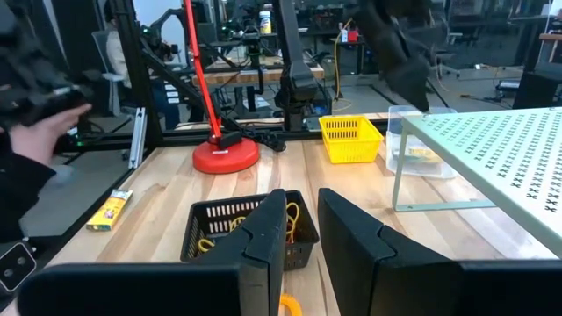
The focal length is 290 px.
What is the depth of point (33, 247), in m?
0.374
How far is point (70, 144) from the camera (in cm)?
73.0
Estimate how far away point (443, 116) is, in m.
0.384
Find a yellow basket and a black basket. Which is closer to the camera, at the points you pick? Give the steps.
Yellow basket: pixel (344, 127), depth ≈ 69.9 cm
Black basket: pixel (213, 214), depth ≈ 40.5 cm
Compare the depths: 40.5 < 69.9
Closer to the camera: black basket
